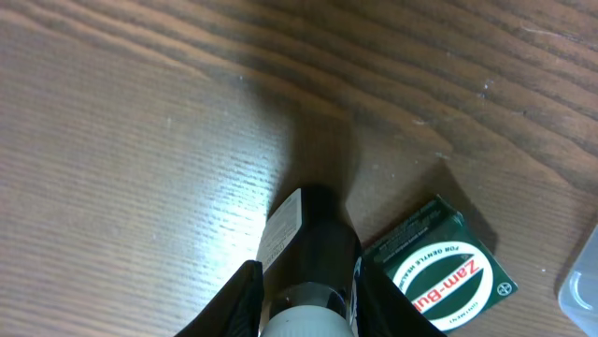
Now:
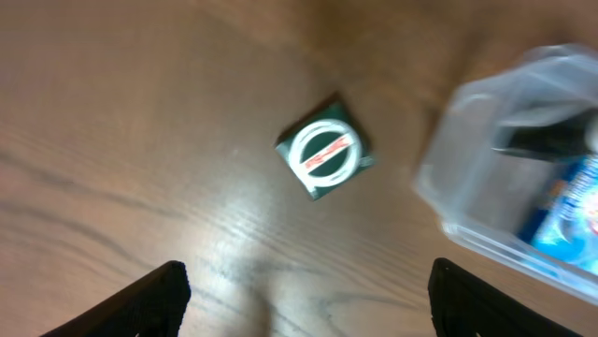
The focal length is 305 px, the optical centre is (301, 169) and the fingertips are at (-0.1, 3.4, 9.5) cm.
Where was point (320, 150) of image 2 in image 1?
[437, 283]
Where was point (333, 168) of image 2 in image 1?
[458, 303]
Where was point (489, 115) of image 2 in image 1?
out of view
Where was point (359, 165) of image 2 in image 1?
[496, 294]
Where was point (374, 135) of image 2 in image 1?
[497, 226]
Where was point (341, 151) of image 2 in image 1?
[469, 279]
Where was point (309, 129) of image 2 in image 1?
[419, 256]
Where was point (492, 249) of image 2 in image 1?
out of view
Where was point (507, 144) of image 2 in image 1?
out of view
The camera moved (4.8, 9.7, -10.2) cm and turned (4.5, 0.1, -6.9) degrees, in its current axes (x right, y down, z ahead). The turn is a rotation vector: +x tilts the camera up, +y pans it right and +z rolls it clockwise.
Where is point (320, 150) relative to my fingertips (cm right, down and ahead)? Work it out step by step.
Same point in image 1: (437, 283)
Lens distortion: small
Corrected for the turn = (437, 283) rotated by (-4.5, -0.1, 6.9) degrees = (425, 327)
Shift in y = 327 - 150 = 177 px
Pixels from centre = 327 - 169 = 158 px
Depth = (focal length * move down - pixels from centre * move ahead) / shift = (305 * 9.7 - 158 * (-10.2)) / 177 = (2958.5 - (-1611.6)) / 177 = 4570.1 / 177 = 25.8 cm
Right of the camera = (x - centre x) * depth / focal length = (320 - 301) * 25.8 / 305 = 1.6 cm
Down from the camera = (y - centre y) * depth / focal length = (150 - 169) * 25.8 / 305 = -1.6 cm
Offset = (right, down, depth) - fingertips = (1.6, -1.6, 25.8) - (-0.1, 3.4, 9.5) = (1.7, -5.0, 16.3) cm
Is that point where the fingertips would close? no
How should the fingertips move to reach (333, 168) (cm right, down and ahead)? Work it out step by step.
Same point in image 1: (458, 303)
Lens distortion: small
Corrected for the turn = (458, 303) rotated by (-4.5, -0.1, 6.9) degrees = (444, 351)
Shift in y = 351 - 168 = 183 px
Pixels from centre = 351 - 169 = 182 px
Depth = (focal length * move down - pixels from centre * move ahead) / shift = (305 * 9.7 - 182 * (-10.2)) / 183 = (2958.5 - (-1856.4)) / 183 = 4814.9 / 183 = 26.3 cm
Right of the camera = (x - centre x) * depth / focal length = (333 - 301) * 26.3 / 305 = 2.8 cm
Down from the camera = (y - centre y) * depth / focal length = (168 - 169) * 26.3 / 305 = -0.1 cm
Offset = (right, down, depth) - fingertips = (2.8, -0.1, 26.3) - (-0.1, 3.4, 9.5) = (2.9, -3.5, 16.8) cm
Is that point where the fingertips would close? no
